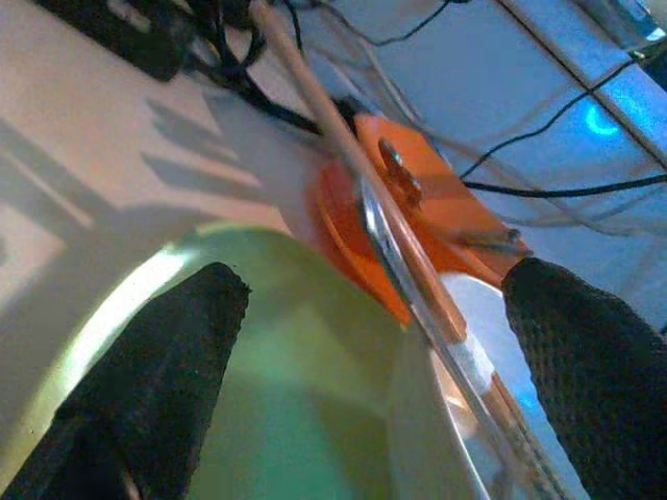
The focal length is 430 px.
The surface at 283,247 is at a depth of 21 cm.
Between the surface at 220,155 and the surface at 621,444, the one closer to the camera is the surface at 621,444.
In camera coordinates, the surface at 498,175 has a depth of 46 cm.
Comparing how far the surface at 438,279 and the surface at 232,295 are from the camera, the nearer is the surface at 232,295.
